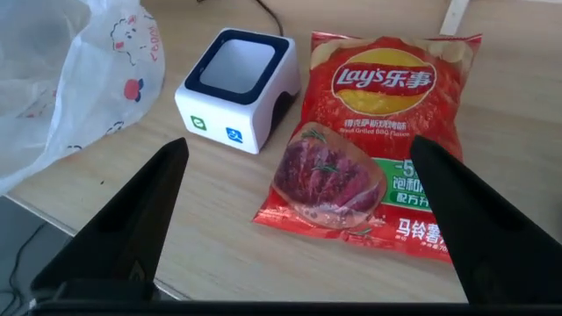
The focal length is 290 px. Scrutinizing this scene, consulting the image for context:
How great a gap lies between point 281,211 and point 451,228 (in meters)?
0.156

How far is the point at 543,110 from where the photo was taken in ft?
0.973

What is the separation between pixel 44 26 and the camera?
1.432 feet

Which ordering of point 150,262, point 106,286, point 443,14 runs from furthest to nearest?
point 443,14
point 150,262
point 106,286

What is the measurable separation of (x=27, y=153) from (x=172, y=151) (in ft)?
1.152

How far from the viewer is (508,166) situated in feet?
0.886

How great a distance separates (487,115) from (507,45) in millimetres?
120

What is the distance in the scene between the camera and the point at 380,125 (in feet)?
0.755

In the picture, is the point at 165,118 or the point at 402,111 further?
the point at 165,118

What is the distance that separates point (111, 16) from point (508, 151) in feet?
1.501

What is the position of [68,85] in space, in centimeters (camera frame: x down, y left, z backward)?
(-7.6, 22.3, -30.1)

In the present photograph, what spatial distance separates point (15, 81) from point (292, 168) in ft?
1.485

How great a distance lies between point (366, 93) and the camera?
0.248 metres

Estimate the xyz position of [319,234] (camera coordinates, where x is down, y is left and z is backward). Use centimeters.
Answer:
(6.4, -3.2, -23.9)

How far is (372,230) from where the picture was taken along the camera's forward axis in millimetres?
217

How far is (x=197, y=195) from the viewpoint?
29.5 cm

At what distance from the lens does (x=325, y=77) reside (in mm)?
271

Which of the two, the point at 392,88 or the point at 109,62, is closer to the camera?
the point at 392,88

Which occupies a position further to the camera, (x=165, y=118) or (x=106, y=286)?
(x=165, y=118)

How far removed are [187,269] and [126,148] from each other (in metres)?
0.172

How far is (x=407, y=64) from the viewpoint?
0.256m

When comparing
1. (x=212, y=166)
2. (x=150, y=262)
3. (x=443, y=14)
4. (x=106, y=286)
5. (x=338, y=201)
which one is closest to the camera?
(x=106, y=286)

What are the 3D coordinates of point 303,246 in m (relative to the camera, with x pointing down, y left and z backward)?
(0.078, -0.020, -0.253)
